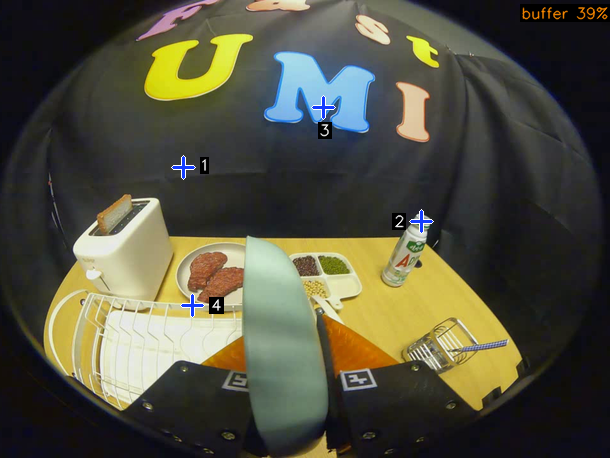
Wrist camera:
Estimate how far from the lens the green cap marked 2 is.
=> about 0.389 m
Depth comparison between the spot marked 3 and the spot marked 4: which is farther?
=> the spot marked 3
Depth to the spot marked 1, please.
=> about 0.501 m
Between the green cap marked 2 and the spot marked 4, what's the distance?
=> about 0.456 m
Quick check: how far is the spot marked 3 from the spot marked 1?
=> about 0.461 m
